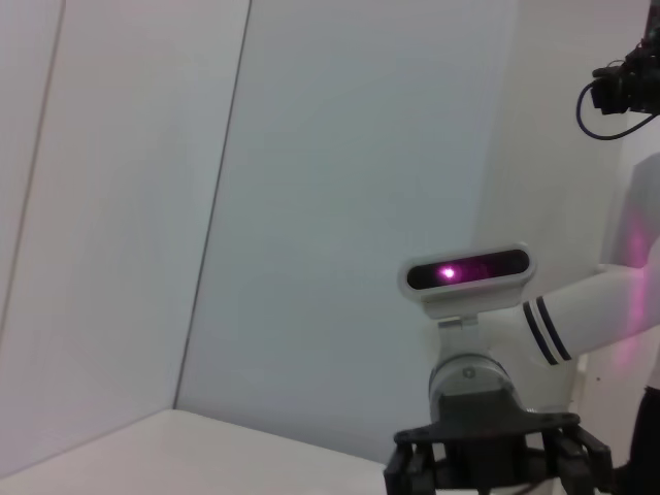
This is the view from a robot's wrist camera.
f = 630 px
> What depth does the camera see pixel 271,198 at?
36.9in
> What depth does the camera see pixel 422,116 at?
36.4in
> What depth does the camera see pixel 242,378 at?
36.7in
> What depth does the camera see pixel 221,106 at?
36.2in
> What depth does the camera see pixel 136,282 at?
30.7in
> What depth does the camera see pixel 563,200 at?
74.0in
